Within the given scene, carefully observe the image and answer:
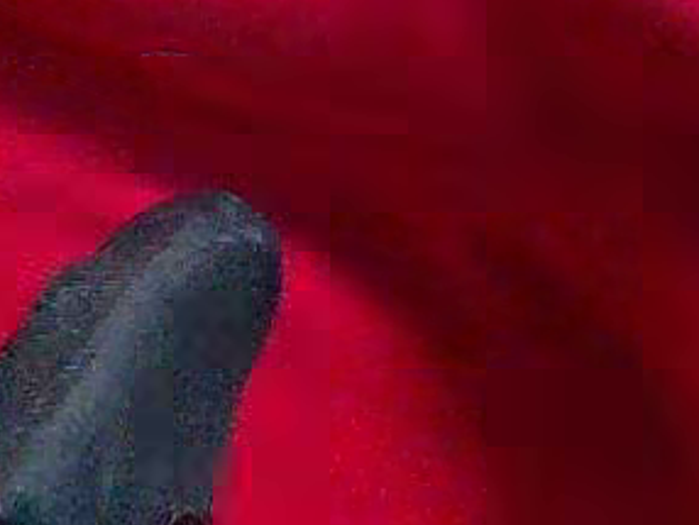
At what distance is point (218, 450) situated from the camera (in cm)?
9.3

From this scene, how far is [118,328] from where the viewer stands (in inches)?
2.95

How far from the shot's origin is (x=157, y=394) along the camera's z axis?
7.6cm

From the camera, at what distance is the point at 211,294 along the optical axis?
3.44 inches

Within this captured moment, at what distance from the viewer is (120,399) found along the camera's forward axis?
2.81 inches

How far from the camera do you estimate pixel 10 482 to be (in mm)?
64

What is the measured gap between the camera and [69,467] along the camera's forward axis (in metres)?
0.066
